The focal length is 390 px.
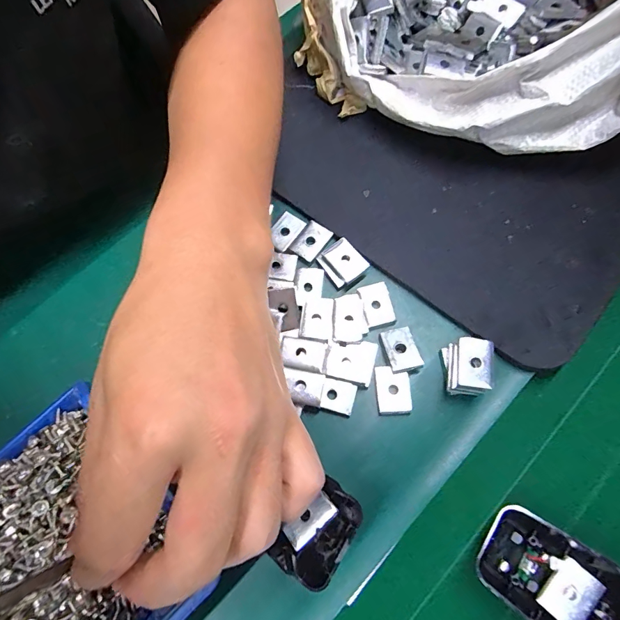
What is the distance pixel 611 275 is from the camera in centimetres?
25.0

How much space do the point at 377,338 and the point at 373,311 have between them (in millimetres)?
18

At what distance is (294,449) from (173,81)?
21.5cm

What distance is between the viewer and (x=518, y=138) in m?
0.264

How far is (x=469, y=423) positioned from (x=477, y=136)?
0.189 metres

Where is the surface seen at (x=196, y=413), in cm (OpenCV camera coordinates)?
(-3.5, 3.2, 12.0)

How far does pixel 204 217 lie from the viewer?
0.544 ft

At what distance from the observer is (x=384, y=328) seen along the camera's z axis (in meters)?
0.253

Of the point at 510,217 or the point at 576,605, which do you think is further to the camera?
the point at 510,217

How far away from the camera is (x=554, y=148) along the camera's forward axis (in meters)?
0.262

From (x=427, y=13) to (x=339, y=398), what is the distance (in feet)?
1.019

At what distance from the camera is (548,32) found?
289 millimetres

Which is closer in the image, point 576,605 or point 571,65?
point 576,605

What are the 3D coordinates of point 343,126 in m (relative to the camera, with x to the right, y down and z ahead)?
(0.027, -0.144, 0.308)

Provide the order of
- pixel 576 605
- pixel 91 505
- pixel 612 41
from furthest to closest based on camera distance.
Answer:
pixel 612 41
pixel 576 605
pixel 91 505

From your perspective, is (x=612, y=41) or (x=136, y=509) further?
(x=612, y=41)

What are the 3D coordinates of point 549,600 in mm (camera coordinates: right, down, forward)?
(119, 145, 195)

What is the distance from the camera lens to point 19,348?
0.859ft

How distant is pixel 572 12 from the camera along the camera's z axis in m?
0.285

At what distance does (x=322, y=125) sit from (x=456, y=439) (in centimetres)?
25.0

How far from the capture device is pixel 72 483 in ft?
0.645

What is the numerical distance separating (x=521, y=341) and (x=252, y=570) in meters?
0.208

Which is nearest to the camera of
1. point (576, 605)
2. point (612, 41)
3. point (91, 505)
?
point (91, 505)
